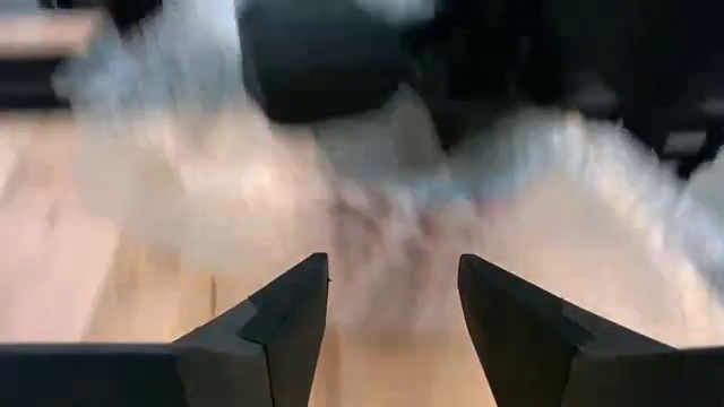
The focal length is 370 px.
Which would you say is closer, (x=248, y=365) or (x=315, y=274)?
(x=248, y=365)

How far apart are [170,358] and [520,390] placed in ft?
0.221

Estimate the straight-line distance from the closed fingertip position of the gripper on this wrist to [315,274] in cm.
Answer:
3.0

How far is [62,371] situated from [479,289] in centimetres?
8.1

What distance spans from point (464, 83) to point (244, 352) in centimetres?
11.4

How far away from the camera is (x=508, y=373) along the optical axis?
0.078 m

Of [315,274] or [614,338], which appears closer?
[614,338]

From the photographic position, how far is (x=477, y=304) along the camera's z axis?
9.2cm

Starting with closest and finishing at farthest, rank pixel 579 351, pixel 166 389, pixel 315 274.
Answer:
pixel 166 389, pixel 579 351, pixel 315 274

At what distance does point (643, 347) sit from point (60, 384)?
0.249 ft

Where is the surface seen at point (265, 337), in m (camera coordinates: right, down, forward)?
(-0.016, 0.021, 0.059)

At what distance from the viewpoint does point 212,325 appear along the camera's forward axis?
6.3 centimetres

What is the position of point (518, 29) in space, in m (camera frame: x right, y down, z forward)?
(0.050, -0.058, 0.118)

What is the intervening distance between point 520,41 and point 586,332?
0.314ft

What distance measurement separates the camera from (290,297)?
75 mm

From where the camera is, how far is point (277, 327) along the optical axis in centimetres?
6.3

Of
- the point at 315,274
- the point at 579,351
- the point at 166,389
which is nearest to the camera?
the point at 166,389

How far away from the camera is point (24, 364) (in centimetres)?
3.4

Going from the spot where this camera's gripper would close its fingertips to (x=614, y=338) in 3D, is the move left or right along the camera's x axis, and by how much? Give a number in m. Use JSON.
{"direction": "right", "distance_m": 0.031}

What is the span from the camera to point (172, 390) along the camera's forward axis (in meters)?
0.035

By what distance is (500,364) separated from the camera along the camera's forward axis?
81 mm

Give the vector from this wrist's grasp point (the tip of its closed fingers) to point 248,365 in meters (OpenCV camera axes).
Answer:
(-0.026, 0.003, -0.059)

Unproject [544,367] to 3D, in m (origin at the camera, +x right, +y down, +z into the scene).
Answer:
(0.032, 0.029, 0.065)

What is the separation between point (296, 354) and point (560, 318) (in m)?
0.050

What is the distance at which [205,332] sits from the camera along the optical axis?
0.061 metres
